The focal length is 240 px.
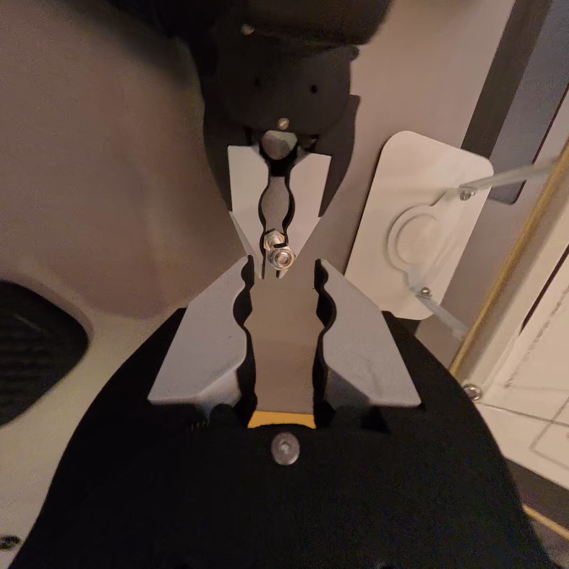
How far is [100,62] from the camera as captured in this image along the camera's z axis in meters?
0.208

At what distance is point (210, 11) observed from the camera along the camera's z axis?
159 mm

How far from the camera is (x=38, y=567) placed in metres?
0.038

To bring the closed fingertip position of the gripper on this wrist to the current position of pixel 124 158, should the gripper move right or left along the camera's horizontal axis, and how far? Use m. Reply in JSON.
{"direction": "left", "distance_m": 0.156}

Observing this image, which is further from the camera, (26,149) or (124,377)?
(26,149)

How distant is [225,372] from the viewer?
69mm

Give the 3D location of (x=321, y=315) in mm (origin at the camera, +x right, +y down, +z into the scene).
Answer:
(17, 14, 111)

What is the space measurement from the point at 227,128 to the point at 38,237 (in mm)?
240

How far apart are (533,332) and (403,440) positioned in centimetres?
17.4

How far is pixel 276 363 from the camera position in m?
0.345

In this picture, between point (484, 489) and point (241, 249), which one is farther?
point (241, 249)

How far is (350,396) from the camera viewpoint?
6.6 cm

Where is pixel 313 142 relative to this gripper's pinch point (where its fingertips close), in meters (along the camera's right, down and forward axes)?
(0.018, -0.076, -0.001)

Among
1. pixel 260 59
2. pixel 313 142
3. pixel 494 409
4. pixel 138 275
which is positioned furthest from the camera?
pixel 138 275

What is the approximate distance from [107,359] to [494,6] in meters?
0.586

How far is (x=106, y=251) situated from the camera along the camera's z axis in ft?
0.839

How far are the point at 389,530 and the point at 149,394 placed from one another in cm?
6.0

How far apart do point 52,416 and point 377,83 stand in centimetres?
55.0

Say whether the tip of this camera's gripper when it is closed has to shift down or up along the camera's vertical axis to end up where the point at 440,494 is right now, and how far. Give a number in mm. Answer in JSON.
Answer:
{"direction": "down", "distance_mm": 53}

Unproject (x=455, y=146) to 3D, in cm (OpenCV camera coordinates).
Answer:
(21.0, -16.9, 29.3)

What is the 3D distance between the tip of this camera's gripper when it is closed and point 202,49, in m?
0.173

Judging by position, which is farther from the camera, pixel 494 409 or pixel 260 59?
pixel 494 409

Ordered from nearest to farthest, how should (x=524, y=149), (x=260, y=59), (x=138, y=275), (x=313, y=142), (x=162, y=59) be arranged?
(x=260, y=59)
(x=313, y=142)
(x=162, y=59)
(x=138, y=275)
(x=524, y=149)

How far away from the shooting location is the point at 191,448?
0.162ft

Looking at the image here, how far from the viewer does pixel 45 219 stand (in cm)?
23.6

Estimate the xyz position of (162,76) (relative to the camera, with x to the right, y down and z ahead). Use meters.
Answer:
(-0.112, -0.191, 0.219)

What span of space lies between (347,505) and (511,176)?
29.0 cm
